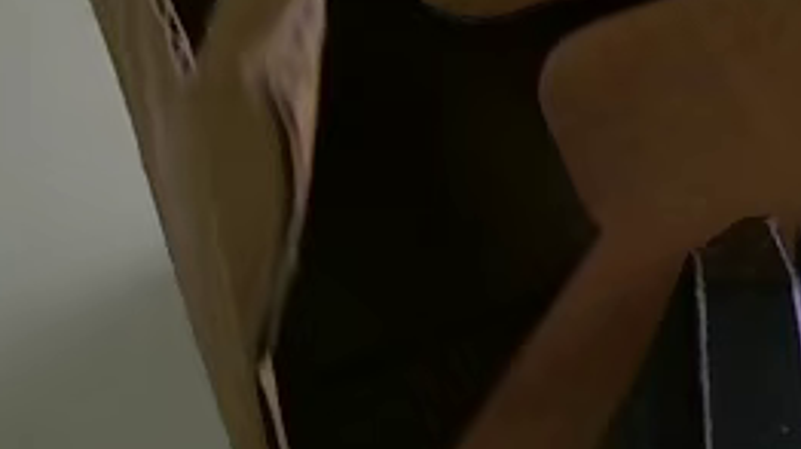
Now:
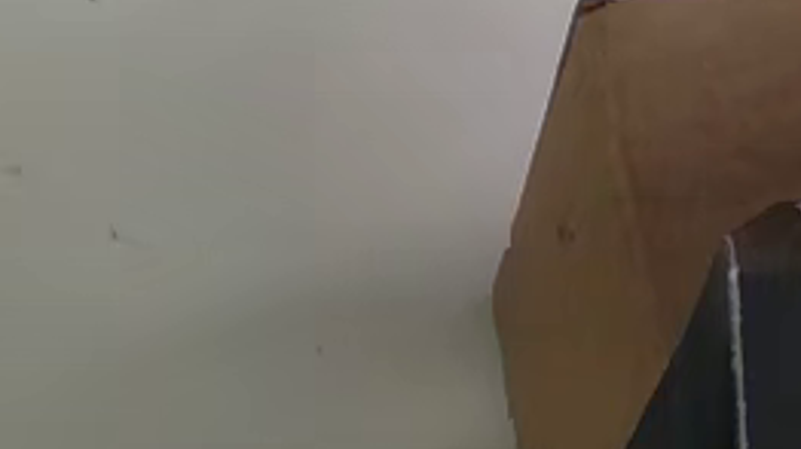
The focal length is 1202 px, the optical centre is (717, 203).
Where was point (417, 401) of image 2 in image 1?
[134, 299]
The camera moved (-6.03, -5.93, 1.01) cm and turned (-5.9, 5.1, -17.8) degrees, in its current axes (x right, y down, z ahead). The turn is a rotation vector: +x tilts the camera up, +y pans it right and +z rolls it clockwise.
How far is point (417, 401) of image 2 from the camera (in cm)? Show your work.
Same point in image 1: (134, 299)
Lens distortion: small
Corrected for the turn = (134, 299) rotated by (5.9, -5.1, 17.8) degrees = (12, -31)
Parallax in y = -31 - 401 = -432 px
Pixels from centre = -31 - 203 = -234 px
Depth = (focal length * move down - pixels from centre * move ahead) / parallax = (1202 * (-5.93) - (-234) * 1.01) / (-432) = (-7127.86 - (-236.34)) / (-432) = -6891.52 / (-432) = 16.0 cm
